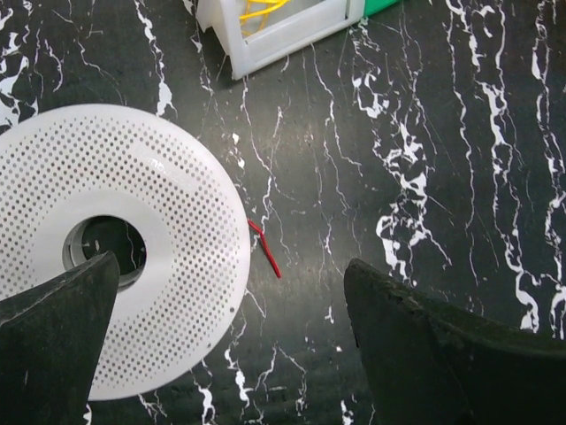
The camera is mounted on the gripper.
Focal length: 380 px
Quick one: fingertip distance to the white plastic box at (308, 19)? Give it in cm. No need to be exact. 23
Quick one: fingertip distance to the white perforated spool? Give it in cm. No need to be exact. 14
